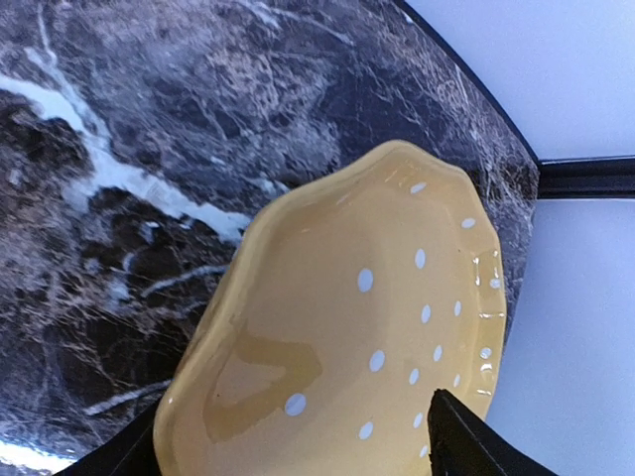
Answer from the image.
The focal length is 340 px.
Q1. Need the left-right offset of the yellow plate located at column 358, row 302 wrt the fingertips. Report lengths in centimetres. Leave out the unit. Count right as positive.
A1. 2.0

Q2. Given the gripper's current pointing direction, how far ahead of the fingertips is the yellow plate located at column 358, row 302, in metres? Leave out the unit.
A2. 0.047

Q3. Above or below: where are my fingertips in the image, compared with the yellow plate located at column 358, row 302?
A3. below

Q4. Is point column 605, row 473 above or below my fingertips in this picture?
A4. below

